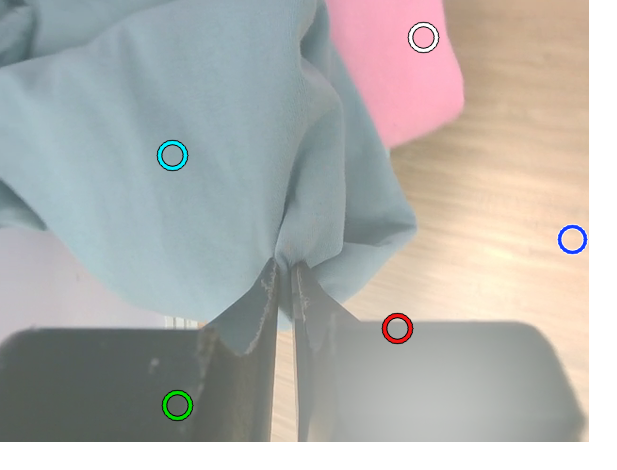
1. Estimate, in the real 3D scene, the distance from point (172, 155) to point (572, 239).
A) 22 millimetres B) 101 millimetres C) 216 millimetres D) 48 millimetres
C
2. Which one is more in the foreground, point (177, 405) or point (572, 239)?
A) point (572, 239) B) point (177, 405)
B
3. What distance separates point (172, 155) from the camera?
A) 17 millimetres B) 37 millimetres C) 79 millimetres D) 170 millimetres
D
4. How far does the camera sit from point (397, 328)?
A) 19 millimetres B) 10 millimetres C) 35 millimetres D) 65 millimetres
C
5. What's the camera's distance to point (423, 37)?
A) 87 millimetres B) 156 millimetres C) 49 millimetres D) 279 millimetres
B
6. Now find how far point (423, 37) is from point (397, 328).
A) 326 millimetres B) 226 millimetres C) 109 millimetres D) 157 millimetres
D
